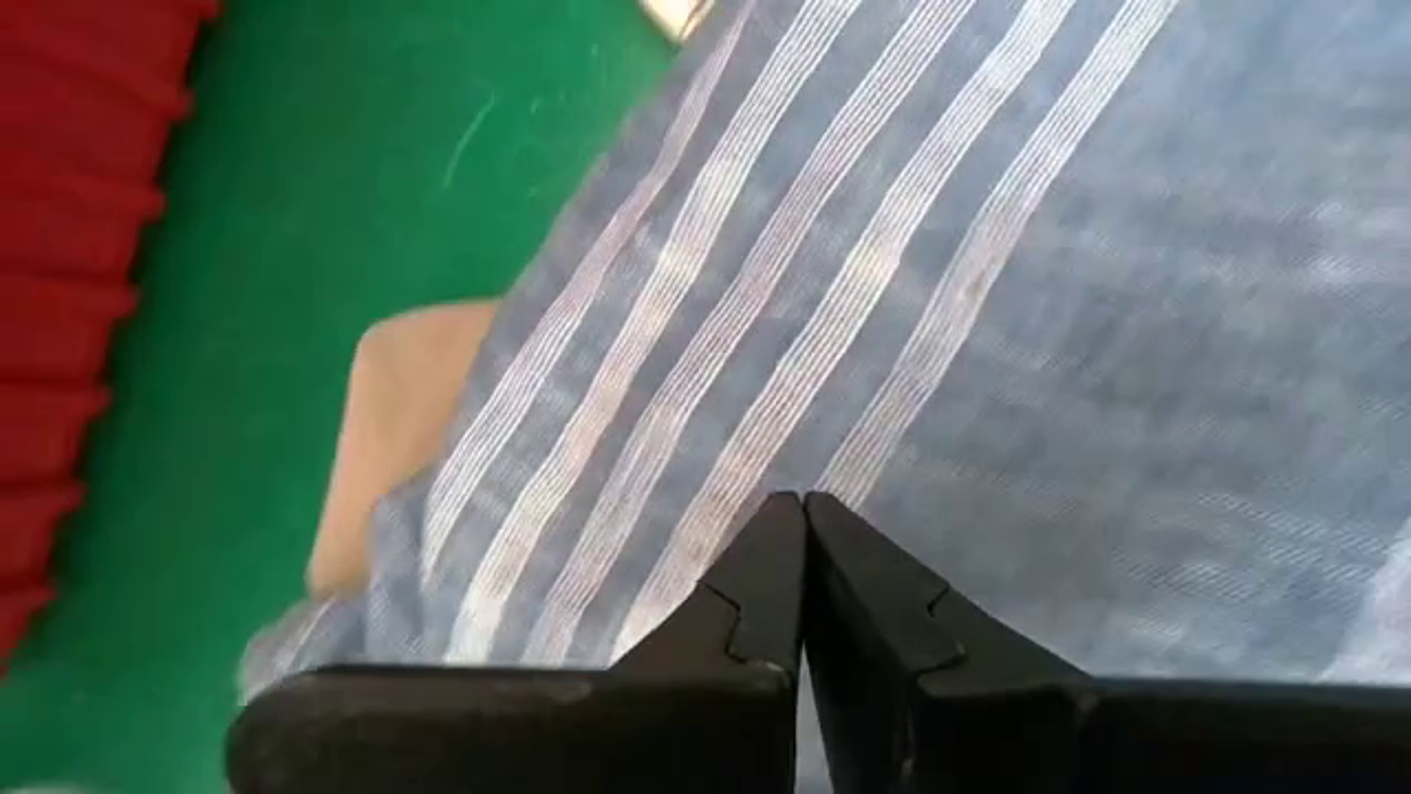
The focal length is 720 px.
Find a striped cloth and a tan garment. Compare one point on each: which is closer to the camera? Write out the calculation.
Striped cloth: pixel (796, 338), depth: about 16.0 cm
Tan garment: pixel (419, 349), depth: about 20.2 cm
Compare the depths: 16.0 < 20.2
Closer: striped cloth
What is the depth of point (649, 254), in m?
0.167
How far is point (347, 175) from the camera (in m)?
0.210
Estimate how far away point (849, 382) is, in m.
0.158
